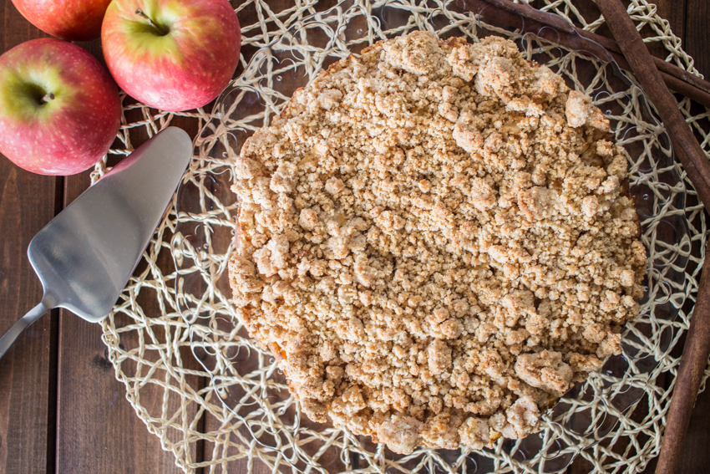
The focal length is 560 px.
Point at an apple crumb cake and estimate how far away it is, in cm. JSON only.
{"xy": [436, 242], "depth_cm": 32.2}
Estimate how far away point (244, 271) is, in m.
0.312
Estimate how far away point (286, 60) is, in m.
0.364
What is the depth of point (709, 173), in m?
0.353
